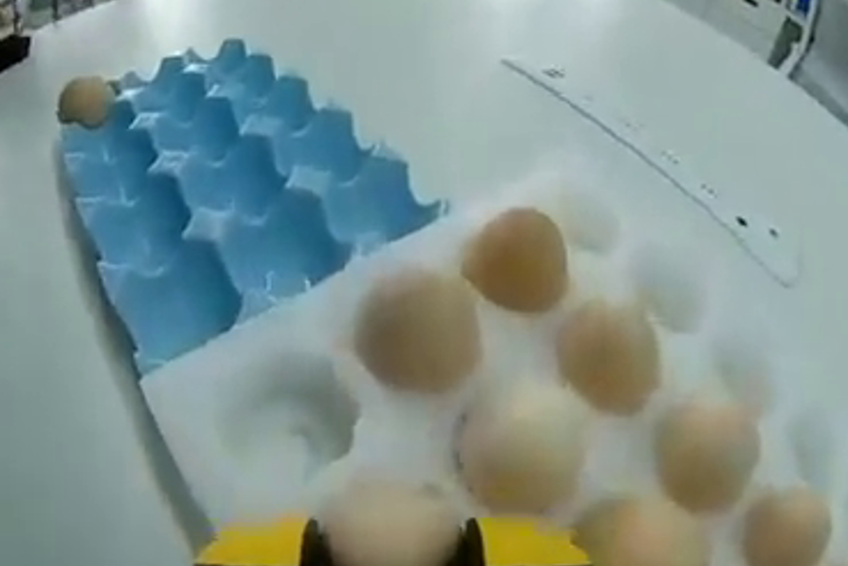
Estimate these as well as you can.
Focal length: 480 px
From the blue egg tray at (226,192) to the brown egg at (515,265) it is 13.8cm.
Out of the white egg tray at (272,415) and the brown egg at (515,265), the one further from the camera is the brown egg.
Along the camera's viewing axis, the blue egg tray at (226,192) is 21.8cm out.
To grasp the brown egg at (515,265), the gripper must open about 4.0cm.
